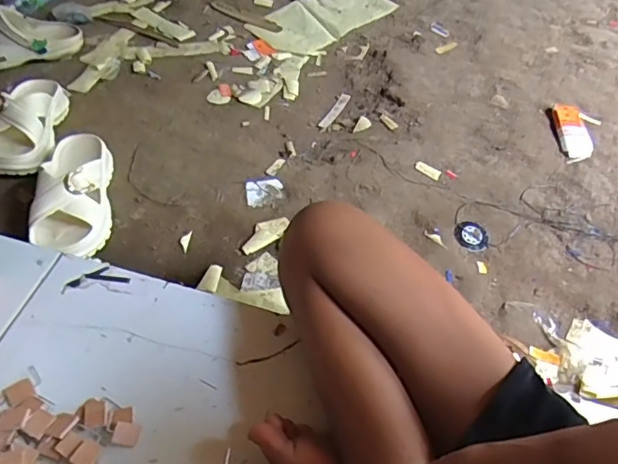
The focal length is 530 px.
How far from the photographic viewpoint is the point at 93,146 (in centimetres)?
86.4

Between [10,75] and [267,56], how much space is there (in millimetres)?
519

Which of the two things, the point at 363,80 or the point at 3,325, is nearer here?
the point at 3,325

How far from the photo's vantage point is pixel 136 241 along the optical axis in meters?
0.805

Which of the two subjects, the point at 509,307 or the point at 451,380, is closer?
the point at 451,380

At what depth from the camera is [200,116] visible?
3.497ft

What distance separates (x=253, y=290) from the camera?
75.6 centimetres

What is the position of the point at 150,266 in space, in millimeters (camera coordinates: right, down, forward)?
(-228, 50, 782)

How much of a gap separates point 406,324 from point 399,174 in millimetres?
466

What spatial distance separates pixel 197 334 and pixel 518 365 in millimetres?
337

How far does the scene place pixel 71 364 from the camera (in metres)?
0.567

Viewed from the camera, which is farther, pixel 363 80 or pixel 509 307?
pixel 363 80

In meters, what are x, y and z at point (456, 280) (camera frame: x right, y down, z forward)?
(0.214, 0.071, 0.765)

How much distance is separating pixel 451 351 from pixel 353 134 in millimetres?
614

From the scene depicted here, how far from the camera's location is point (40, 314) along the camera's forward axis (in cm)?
60.3

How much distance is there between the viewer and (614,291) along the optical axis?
0.761m

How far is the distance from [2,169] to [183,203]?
0.286 metres

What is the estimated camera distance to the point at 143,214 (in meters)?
0.847

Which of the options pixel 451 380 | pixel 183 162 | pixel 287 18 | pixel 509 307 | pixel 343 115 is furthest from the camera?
pixel 287 18

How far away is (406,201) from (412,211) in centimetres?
2.4

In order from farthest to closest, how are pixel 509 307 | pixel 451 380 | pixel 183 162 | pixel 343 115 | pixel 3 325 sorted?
pixel 343 115 > pixel 183 162 > pixel 509 307 > pixel 3 325 > pixel 451 380

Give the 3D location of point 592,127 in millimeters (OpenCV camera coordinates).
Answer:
(534, -198, 980)

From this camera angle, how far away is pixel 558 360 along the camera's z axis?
703 millimetres
